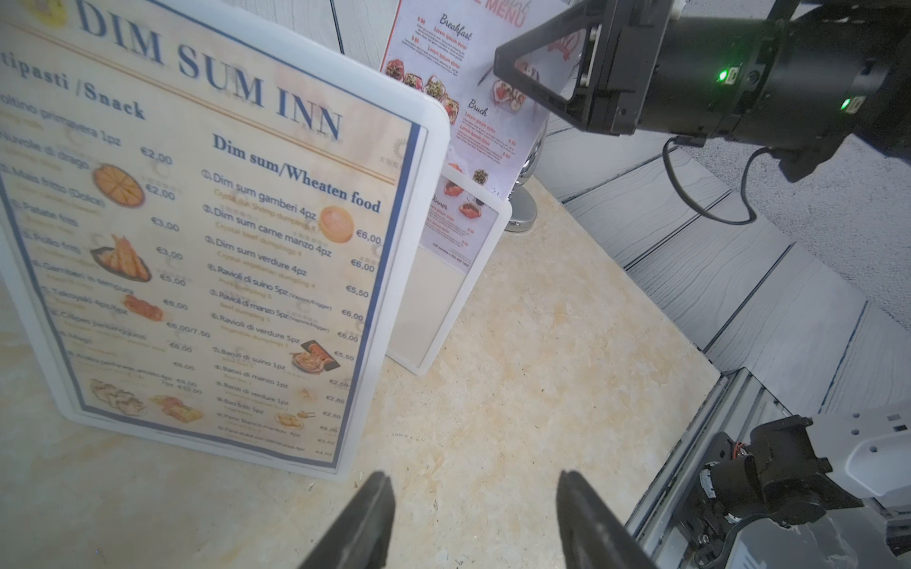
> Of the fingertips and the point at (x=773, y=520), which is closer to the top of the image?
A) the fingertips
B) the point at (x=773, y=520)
A)
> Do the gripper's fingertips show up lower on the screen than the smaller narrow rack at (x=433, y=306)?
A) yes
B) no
A)
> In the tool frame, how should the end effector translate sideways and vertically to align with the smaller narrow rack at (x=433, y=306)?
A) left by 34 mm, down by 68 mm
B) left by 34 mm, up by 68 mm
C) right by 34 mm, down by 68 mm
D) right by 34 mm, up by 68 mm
A)
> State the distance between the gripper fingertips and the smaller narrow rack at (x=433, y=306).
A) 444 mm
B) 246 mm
B)
